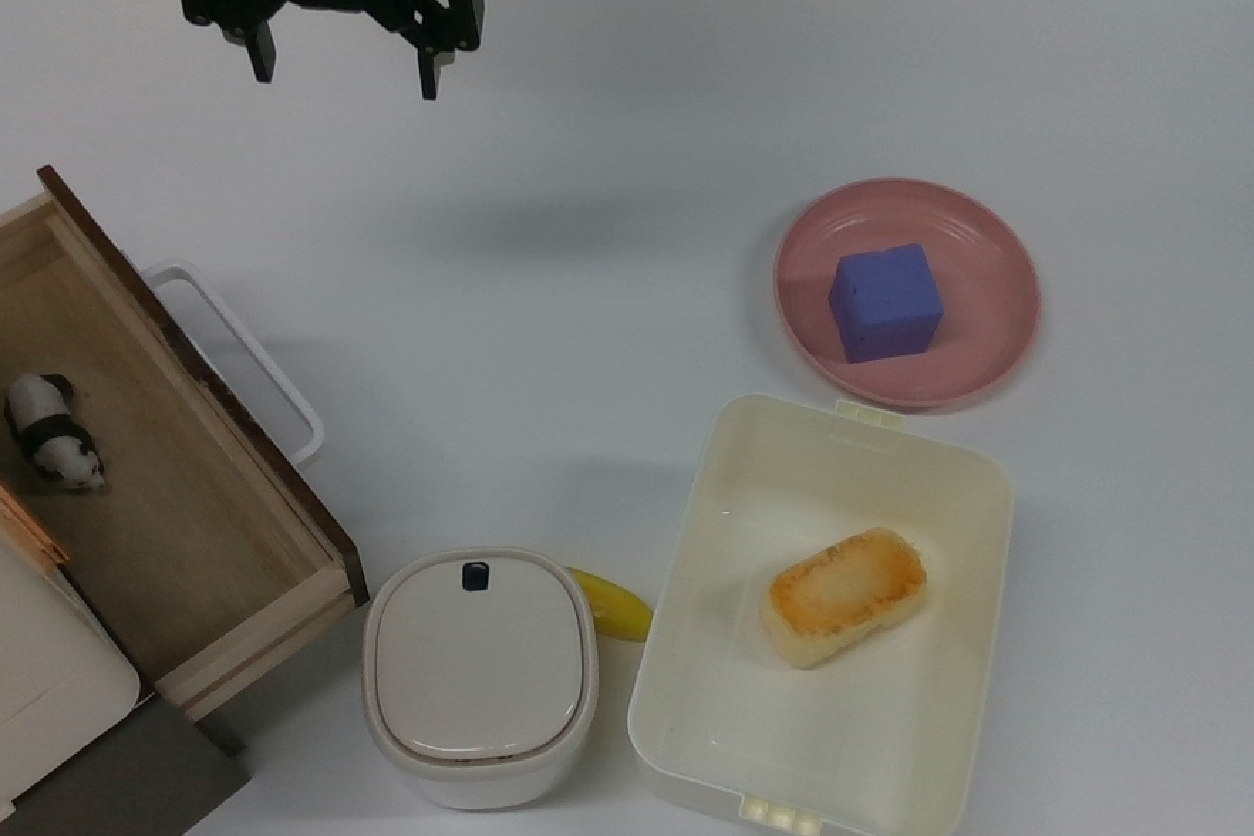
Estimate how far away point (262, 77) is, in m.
0.679
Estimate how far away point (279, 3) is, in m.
0.616
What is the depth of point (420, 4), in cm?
64.3
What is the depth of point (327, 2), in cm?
62.1
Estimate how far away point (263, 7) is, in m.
0.620
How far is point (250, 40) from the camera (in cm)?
65.2
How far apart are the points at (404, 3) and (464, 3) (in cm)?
3.4
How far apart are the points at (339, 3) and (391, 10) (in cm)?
2.8
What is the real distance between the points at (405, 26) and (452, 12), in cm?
2.5
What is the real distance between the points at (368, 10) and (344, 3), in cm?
1.5
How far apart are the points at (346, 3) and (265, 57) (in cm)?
7.8
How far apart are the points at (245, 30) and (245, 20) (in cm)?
0.7
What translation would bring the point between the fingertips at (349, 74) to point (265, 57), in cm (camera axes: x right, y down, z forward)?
-4.2, -0.6, -1.2
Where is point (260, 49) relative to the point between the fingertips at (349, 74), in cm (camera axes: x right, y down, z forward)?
-4.2, -0.7, -2.1
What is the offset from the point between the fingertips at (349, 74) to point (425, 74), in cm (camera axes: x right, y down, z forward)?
4.5, 0.7, -2.3
